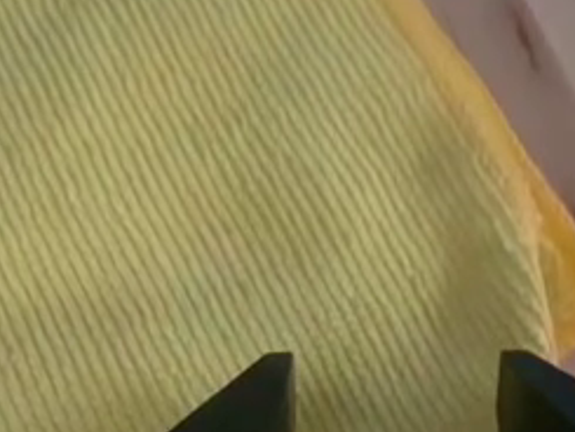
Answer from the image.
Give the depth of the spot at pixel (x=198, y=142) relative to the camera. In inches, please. Approximately 5.4 in
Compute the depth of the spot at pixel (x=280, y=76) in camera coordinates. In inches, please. Approximately 5.5 in
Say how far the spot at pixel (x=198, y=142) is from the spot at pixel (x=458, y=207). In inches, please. Approximately 1.8 in
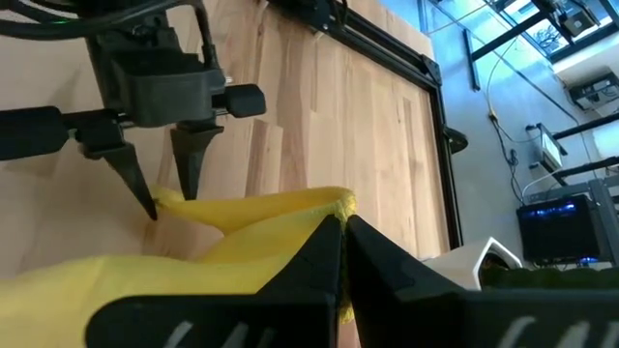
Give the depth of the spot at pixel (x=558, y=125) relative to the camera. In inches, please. Approximately 160.3 in
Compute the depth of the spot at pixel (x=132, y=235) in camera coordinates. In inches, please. Approximately 11.8 in
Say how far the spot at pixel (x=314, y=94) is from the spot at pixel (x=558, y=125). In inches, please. Approximately 190.0 in
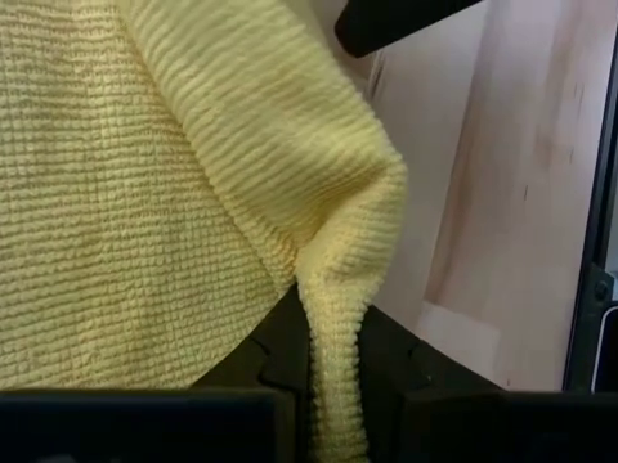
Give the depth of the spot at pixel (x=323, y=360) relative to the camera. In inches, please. Approximately 3.1 in
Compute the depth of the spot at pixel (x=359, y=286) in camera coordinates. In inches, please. Approximately 3.6 in
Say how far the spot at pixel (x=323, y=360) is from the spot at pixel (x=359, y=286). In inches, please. Approximately 0.8 in
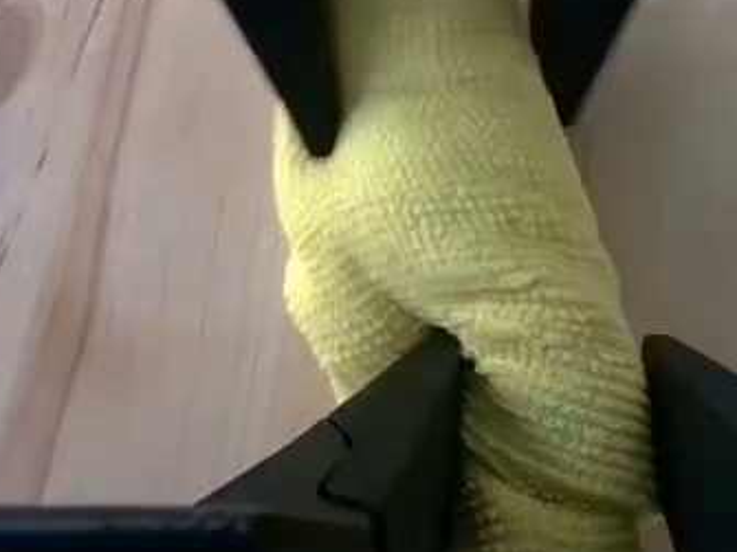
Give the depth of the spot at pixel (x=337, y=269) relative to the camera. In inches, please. Approximately 4.0 in
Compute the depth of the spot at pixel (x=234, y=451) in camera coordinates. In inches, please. Approximately 4.6 in
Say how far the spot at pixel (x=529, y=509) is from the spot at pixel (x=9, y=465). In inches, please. Approximately 3.1 in
